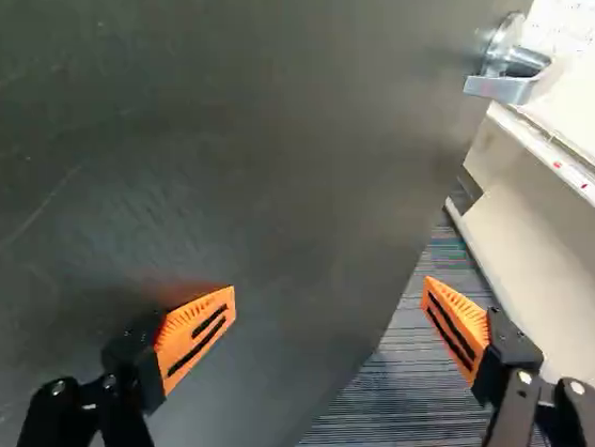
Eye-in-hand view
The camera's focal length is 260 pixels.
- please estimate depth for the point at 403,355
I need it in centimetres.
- 95.8 cm
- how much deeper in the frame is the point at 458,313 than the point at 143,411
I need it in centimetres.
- 3.2 cm
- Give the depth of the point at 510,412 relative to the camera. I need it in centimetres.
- 8.1 cm
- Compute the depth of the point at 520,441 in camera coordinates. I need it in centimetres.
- 7.3 cm
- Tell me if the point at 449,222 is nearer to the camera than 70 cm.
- No
